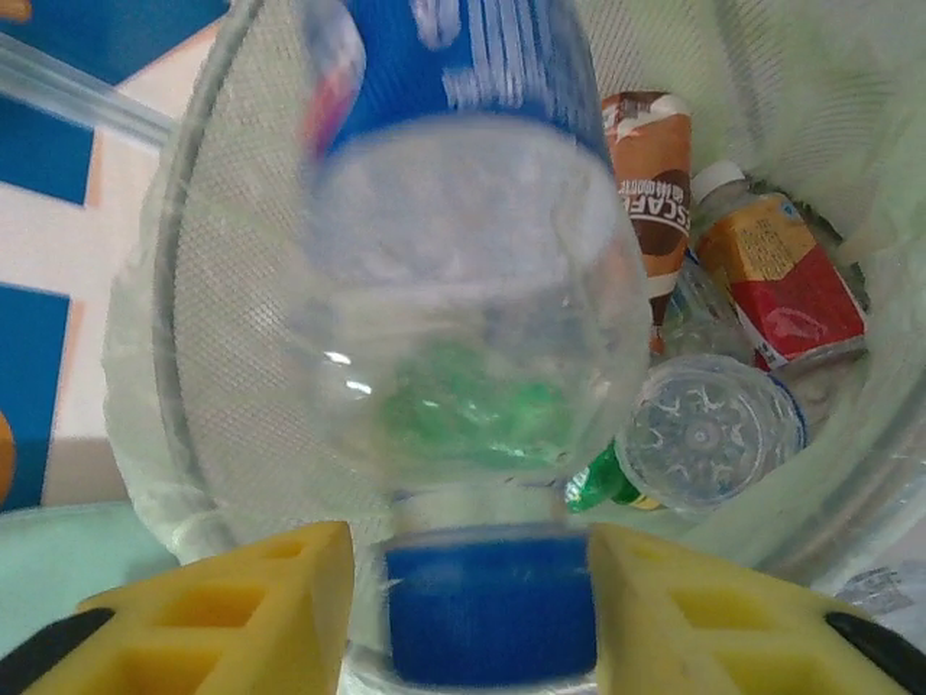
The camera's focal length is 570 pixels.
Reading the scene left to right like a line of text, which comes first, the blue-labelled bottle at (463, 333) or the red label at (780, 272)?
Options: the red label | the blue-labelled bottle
the blue-labelled bottle
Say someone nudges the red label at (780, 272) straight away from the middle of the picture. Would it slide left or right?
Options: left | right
right
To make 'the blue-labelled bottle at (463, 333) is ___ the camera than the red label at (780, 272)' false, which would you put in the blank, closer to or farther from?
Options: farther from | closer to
farther from
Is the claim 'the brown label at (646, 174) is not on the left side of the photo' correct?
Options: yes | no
yes
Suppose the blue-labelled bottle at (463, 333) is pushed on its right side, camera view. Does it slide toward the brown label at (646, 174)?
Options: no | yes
no
